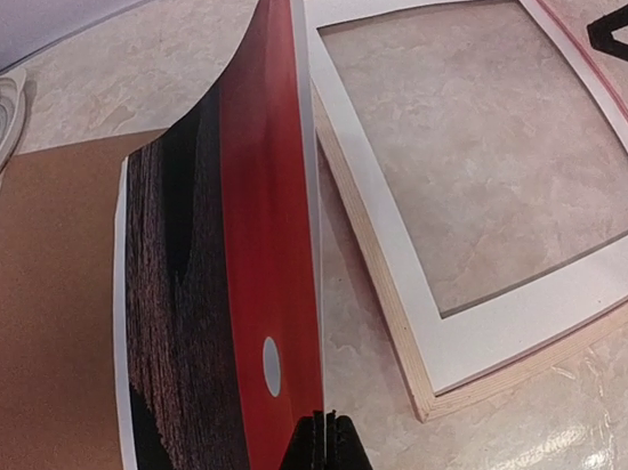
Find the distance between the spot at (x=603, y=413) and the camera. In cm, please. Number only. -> 24.5
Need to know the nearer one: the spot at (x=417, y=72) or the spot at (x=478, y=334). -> spot at (x=478, y=334)
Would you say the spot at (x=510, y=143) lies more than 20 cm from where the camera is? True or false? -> true
